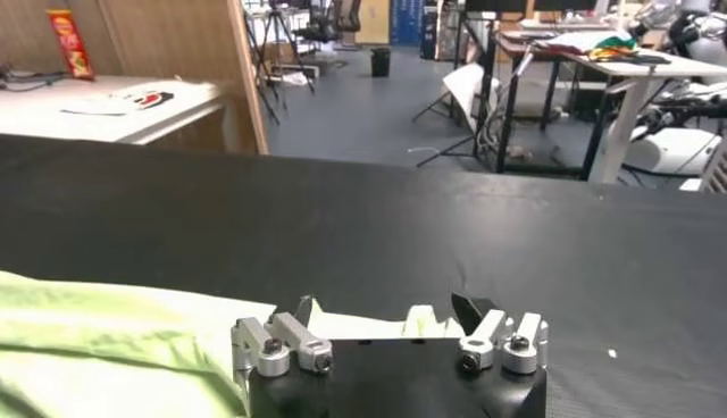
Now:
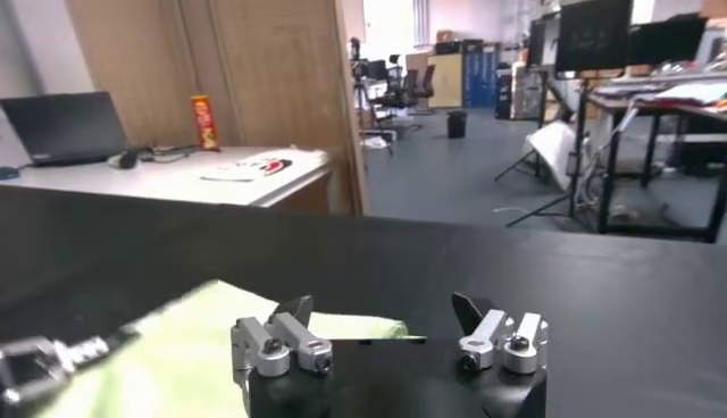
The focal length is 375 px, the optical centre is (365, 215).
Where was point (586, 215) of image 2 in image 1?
[487, 155]
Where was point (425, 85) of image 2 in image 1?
[351, 18]
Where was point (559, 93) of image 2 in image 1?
[475, 35]
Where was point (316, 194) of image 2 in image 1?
[208, 132]
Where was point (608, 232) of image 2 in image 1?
[504, 171]
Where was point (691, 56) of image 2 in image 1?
[591, 6]
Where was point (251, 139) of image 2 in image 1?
[136, 68]
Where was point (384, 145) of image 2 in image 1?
[305, 82]
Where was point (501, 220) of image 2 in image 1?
[413, 160]
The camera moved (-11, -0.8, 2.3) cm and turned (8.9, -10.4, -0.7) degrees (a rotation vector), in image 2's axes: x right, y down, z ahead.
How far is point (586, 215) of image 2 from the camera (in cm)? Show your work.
Match in image 1: (487, 155)
Lens distortion: small
Corrected for the turn = (487, 155) rotated by (-8.9, 10.4, 0.7) degrees = (566, 214)
Shift in x = 566 - 586 = -20 px
Pixels from centre = 566 - 365 = 201 px
Depth = (focal length × move right - pixels from centre × move ahead) / shift = (375 × (-11) - 201 × 2.3) / (-20) = (-4125 - 462.3) / (-20) = -4587.3 / (-20) = 229.4 cm
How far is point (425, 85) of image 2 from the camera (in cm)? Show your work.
Match in image 1: (351, 18)
Lens distortion: small
Corrected for the turn = (351, 18) rotated by (-8.9, 10.4, 0.7) degrees = (420, 86)
Shift in x = 420 - 425 = -5 px, too small to triangulate
Estimated depth ≈ 662.5 cm
